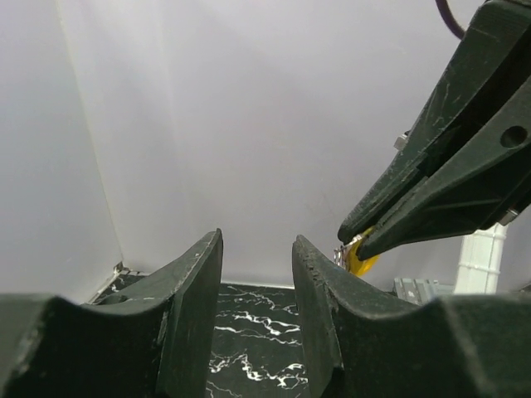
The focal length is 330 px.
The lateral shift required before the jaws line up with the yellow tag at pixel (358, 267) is 52 millimeters to the right.
